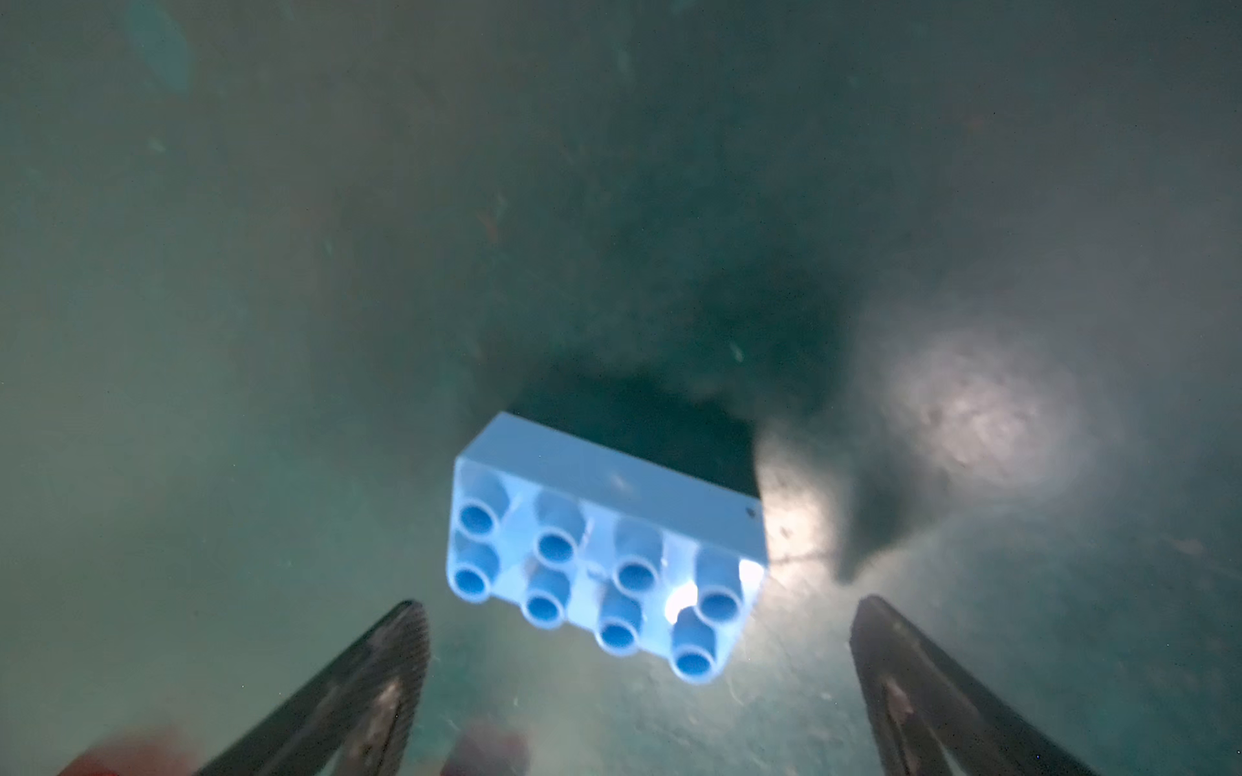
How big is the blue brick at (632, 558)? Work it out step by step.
Physical size ≈ 6.0 cm
Edges: (452, 498), (755, 600)
Apparent size = √((755 - 452)² + (600 - 498)²) = 320 px
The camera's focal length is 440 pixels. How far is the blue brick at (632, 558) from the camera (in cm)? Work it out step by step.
Distance from the camera = focal length × physical size / apparent size = 440 × 6.0 / 320 = 8.2 cm
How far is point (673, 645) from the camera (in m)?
0.09
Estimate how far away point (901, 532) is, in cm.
9.5
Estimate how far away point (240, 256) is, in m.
0.10
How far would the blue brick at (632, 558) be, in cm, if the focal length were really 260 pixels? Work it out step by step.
Distance from the camera = focal length × physical size / apparent size = 260 × 6.0 / 320 = 4.9 cm
